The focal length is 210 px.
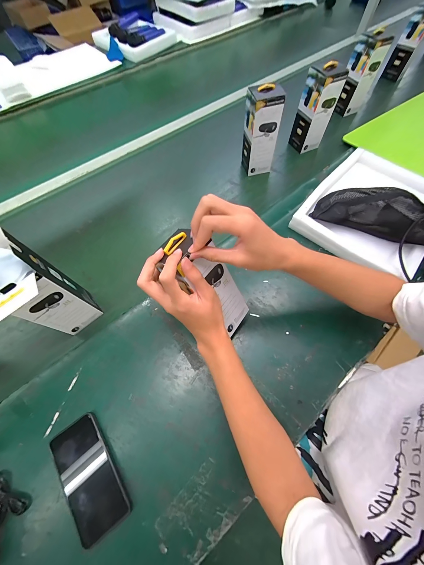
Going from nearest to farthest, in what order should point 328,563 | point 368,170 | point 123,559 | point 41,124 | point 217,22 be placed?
1. point 328,563
2. point 123,559
3. point 368,170
4. point 41,124
5. point 217,22

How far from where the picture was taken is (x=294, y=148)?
2.425 feet

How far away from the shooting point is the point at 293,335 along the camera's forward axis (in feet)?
1.48

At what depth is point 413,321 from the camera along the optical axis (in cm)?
33.0

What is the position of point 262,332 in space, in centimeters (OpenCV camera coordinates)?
(10.7, 10.6, 45.4)

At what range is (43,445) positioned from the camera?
0.38 m

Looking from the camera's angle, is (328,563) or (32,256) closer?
(328,563)

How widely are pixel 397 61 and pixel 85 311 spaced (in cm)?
161.5

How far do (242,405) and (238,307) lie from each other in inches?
6.60

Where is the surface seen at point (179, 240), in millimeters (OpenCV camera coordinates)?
(-49, -63, 325)

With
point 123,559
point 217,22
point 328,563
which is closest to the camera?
point 328,563

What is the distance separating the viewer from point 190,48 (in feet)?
4.07

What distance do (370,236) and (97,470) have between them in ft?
2.45

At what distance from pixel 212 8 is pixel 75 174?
1445mm

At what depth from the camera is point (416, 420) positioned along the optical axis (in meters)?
0.26

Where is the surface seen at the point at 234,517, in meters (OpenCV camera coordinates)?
(0.034, 0.361, 0.328)

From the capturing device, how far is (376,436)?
0.996 feet

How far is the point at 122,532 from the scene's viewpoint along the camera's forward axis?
1.029 ft

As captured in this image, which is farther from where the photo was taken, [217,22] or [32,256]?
[217,22]

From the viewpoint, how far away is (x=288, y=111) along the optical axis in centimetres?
68.7

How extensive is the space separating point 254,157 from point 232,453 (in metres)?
0.72

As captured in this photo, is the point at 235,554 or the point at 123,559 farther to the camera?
the point at 235,554

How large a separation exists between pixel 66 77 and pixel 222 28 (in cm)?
104.8
